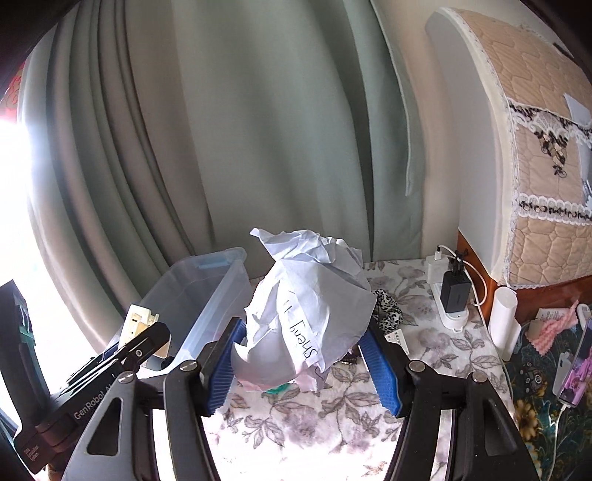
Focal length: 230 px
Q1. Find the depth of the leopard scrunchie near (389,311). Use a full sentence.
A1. The leopard scrunchie near (389,311) lies at roughly 0.394m from the camera.

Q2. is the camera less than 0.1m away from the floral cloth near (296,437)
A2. No.

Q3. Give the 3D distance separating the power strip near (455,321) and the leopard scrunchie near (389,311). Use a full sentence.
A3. The actual distance between the power strip near (455,321) and the leopard scrunchie near (389,311) is close to 0.137m.

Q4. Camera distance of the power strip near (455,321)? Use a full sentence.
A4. Looking through the camera, the power strip near (455,321) is about 0.343m away.

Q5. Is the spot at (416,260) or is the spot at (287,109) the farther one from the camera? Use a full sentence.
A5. For the spot at (416,260) versus the spot at (287,109), the deeper object is the spot at (416,260).

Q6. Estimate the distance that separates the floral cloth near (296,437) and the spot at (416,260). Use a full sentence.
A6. As the crow flies, the floral cloth near (296,437) to the spot at (416,260) is 0.495m.

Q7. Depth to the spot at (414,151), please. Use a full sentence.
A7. The estimated depth of the spot at (414,151) from the camera is 0.338m.

